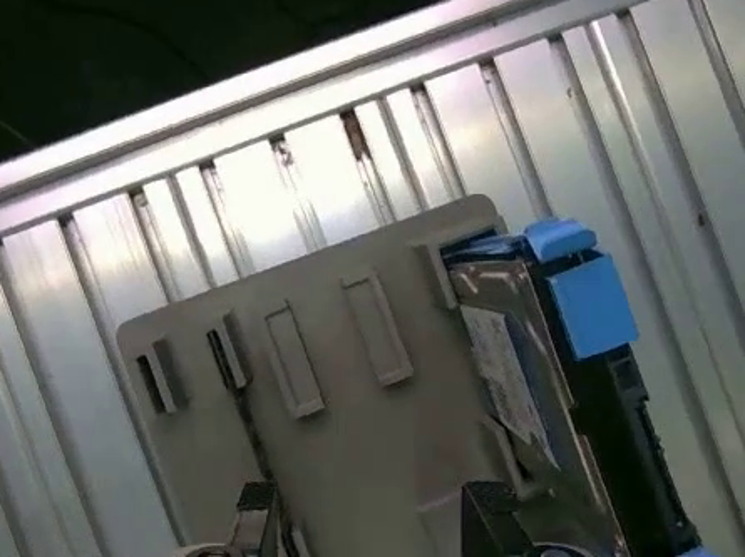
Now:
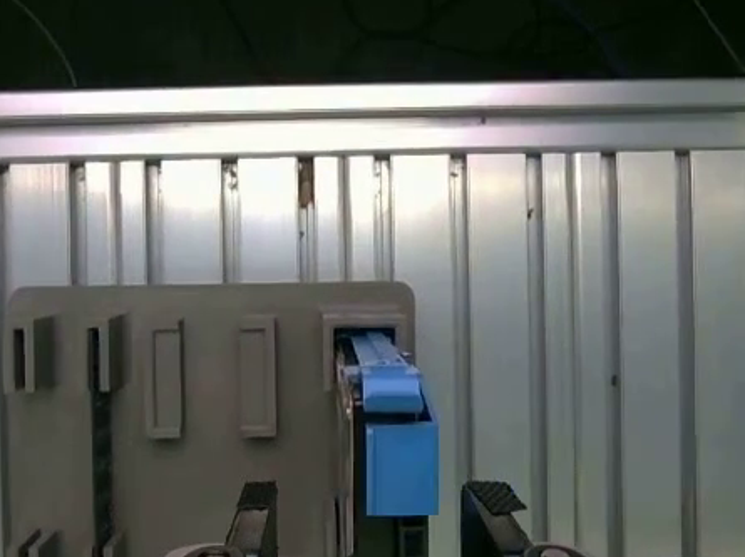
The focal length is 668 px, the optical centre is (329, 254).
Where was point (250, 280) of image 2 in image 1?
[335, 241]
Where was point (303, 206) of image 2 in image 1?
[359, 158]
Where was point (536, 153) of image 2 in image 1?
[556, 34]
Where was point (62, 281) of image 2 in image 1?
[160, 304]
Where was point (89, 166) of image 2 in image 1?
[147, 188]
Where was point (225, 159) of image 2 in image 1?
[272, 138]
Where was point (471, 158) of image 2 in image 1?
[498, 59]
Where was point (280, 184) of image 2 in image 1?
[331, 144]
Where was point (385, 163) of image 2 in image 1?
[420, 92]
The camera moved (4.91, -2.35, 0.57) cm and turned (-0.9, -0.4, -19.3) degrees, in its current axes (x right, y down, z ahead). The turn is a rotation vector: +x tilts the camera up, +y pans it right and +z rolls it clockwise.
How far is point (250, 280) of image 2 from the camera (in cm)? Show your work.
Same point in image 1: (335, 241)
Lens distortion: small
Without the rotation = (335, 241) rotated by (0.9, 0.4, 19.3) degrees = (345, 234)
Shift in x = 345 - 250 = 95 px
Pixels from centre = 345 - 329 = 16 px
Depth = (focal length * move right - pixels from centre * move ahead) / shift = (668 * 4.91 - 16 * 0.57) / 95 = (3279.88 - 9.12) / 95 = 3270.76 / 95 = 34.4 cm
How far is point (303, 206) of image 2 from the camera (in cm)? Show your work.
Same point in image 1: (359, 158)
Lens distortion: small
Without the rotation = (359, 158) rotated by (0.9, 0.4, 19.3) degrees = (396, 164)
Shift in x = 396 - 303 = 93 px
Pixels from centre = 396 - 329 = 67 px
Depth = (focal length * move right - pixels from centre * move ahead) / shift = (668 * 4.91 - 67 * 0.57) / 93 = (3279.88 - 38.19) / 93 = 3241.69 / 93 = 34.9 cm
